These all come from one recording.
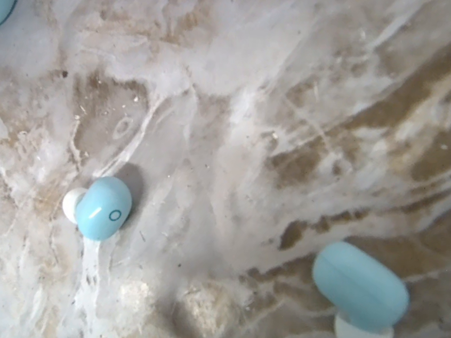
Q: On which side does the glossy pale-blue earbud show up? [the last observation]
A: left
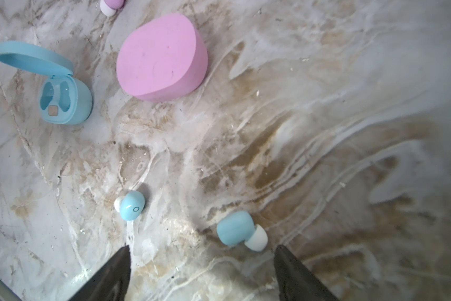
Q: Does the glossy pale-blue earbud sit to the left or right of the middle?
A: left
